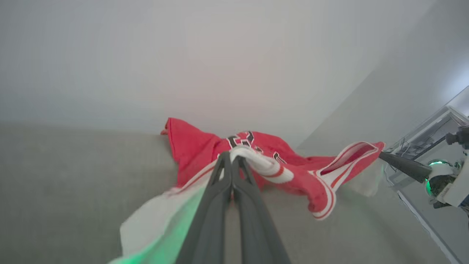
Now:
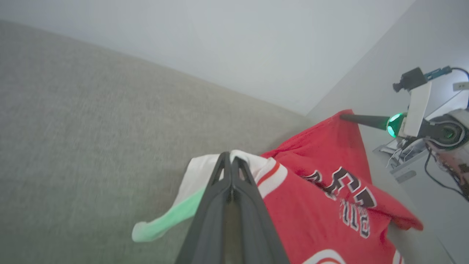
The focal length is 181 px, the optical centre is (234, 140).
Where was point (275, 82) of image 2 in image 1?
[267, 130]
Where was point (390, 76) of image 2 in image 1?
[386, 108]
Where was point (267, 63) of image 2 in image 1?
[258, 114]
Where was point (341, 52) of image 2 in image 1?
[337, 94]
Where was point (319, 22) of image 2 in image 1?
[313, 69]
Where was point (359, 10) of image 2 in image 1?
[355, 53]
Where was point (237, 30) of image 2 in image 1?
[222, 86]
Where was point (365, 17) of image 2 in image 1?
[361, 59]
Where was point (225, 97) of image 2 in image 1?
hidden
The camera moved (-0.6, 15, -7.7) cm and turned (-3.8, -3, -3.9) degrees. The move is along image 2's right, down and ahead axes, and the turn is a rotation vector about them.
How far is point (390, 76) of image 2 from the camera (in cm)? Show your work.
Match in image 1: (386, 108)
Lens distortion: too large to triangulate
Depth by eye ≈ 77.5 cm
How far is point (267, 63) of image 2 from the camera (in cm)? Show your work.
Match in image 1: (258, 114)
Lens distortion: small
Corrected for the turn = (258, 114) rotated by (3.8, 3, 3.9) degrees = (270, 103)
Disparity in y = 103 - 63 = 40 px
Pixels from centre = 103 - 140 = -37 px
Depth = (focal length * move down - pixels from centre * move ahead) / disparity = (181 * 15 - (-37) * (-7.7)) / 40 = (2715 - 284.9) / 40 = 2430.1 / 40 = 60.8 cm
